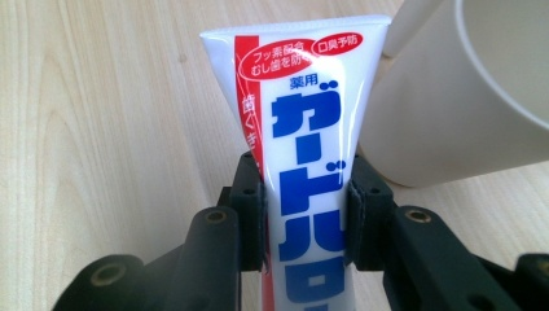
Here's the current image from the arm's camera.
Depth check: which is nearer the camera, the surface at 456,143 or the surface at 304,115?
the surface at 304,115
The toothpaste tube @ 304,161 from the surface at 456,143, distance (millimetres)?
around 67 millimetres
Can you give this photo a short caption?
A white, red and blue tube with Japanese writing is held in a black gripper beside white cups on a wooden surface.
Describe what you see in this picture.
Black gripper fingers are closed around a white tube with a red stripe and large blue Japanese lettering, above a light wood-grain surface with white cups at the upper right.
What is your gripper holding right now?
A toothpaste tube with Japanese text
